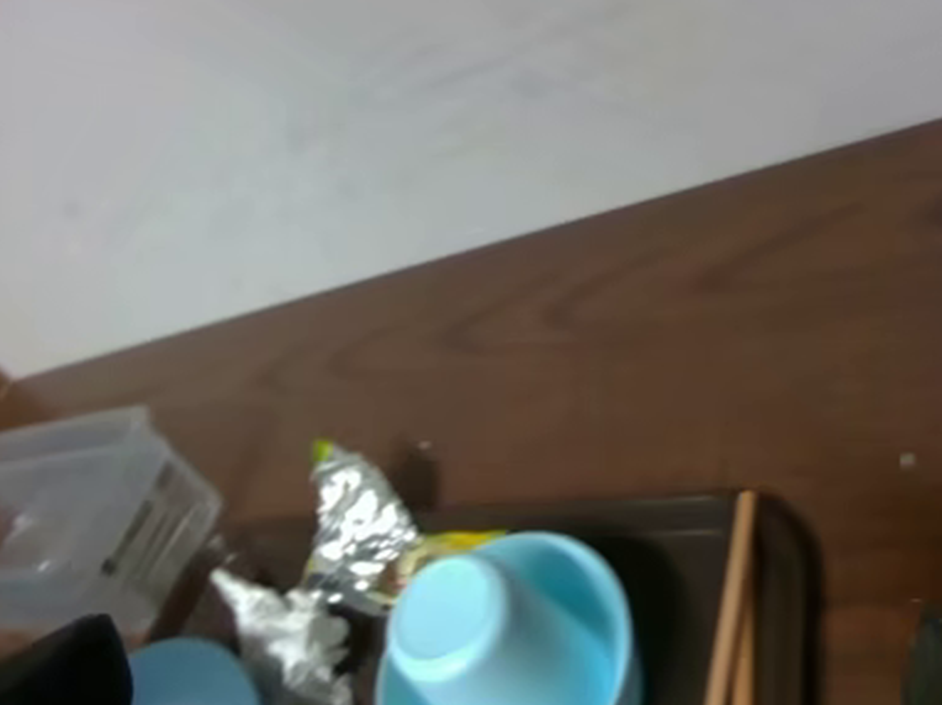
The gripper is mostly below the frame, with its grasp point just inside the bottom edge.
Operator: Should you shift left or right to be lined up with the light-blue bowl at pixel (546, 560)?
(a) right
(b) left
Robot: (a) right
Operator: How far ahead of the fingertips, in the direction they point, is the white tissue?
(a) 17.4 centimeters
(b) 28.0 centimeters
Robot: (b) 28.0 centimeters
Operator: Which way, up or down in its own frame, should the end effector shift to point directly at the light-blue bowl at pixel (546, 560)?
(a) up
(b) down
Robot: (b) down
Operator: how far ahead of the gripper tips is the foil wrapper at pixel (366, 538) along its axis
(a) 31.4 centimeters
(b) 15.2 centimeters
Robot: (a) 31.4 centimeters
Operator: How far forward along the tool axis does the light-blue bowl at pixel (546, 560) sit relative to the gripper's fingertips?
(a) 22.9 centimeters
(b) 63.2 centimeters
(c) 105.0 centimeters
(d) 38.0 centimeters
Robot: (a) 22.9 centimeters
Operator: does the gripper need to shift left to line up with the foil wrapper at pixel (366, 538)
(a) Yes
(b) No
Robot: (a) Yes
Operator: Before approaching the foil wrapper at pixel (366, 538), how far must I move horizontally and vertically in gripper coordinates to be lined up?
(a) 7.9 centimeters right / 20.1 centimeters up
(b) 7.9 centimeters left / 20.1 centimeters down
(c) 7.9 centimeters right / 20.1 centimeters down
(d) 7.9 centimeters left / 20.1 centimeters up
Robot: (b) 7.9 centimeters left / 20.1 centimeters down
